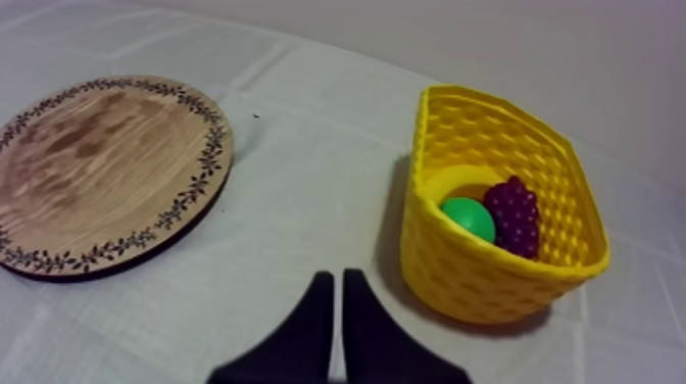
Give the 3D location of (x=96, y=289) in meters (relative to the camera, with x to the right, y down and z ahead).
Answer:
(-0.201, 0.075, 0.255)

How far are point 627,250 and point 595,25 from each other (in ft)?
1.159

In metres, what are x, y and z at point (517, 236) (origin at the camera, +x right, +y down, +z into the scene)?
(0.152, 0.040, 0.348)

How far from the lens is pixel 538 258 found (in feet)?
1.181

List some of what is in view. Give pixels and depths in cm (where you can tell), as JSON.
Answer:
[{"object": "board", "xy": [102, 169], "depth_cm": 34.0}, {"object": "green fruit", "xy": [469, 219]}, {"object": "basket", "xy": [479, 277], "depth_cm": 25.5}]

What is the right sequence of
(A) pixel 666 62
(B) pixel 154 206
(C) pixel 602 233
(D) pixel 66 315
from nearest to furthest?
(D) pixel 66 315
(C) pixel 602 233
(B) pixel 154 206
(A) pixel 666 62

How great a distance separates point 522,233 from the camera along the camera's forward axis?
349 millimetres

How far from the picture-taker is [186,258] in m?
0.299

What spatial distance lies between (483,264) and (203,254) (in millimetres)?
215

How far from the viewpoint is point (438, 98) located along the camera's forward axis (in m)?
0.374

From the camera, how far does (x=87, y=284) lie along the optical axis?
0.256 metres

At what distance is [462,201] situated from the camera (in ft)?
1.134

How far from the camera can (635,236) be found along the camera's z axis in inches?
18.33

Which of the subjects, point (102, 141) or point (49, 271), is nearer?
point (49, 271)

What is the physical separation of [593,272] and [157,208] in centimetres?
35.4

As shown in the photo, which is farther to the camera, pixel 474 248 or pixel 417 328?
pixel 417 328

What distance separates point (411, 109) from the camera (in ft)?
1.767

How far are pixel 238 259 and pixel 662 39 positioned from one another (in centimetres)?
70.6
